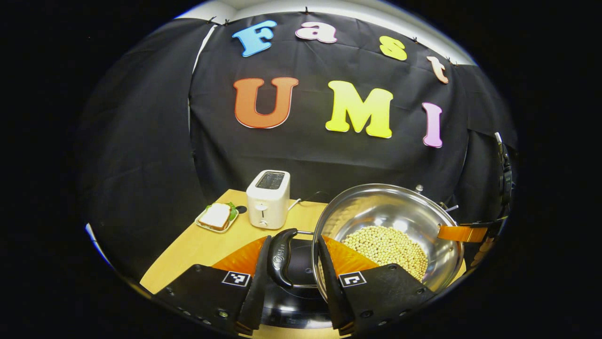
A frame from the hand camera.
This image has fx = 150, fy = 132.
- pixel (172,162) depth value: 547 mm
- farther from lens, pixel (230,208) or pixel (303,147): pixel (303,147)
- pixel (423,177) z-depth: 642 mm
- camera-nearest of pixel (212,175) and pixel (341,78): pixel (341,78)
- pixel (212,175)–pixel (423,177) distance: 1201 mm
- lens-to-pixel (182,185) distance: 613 mm
